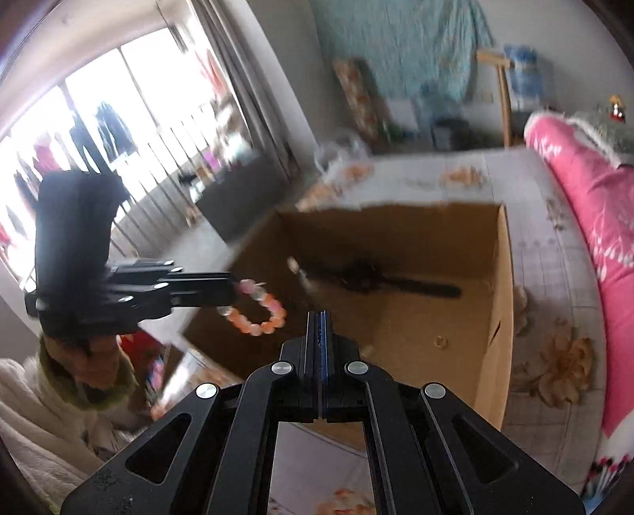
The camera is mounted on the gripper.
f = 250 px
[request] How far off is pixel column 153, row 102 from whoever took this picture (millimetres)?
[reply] Approximately 1742 millimetres.
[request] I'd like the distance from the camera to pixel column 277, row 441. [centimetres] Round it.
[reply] Maybe 22 centimetres.
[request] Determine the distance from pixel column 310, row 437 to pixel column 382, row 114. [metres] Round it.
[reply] ~2.22 metres
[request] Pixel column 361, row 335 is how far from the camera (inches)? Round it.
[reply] I'd estimate 11 inches.
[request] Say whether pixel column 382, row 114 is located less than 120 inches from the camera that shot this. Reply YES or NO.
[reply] YES
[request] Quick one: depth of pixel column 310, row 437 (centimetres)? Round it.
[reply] The camera is 21 centimetres from pixel column 310, row 437.
